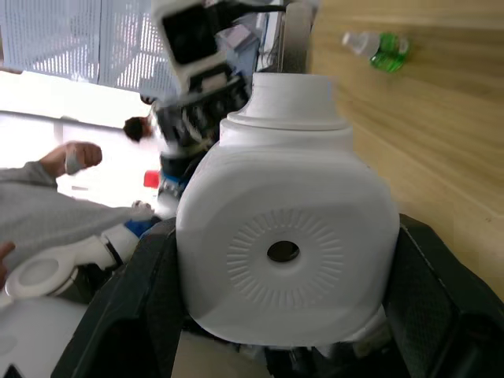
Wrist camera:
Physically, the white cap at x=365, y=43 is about 3.9 cm in length.
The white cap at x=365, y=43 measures 2.3 cm across.
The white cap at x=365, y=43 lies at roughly 35.6 cm from the camera.
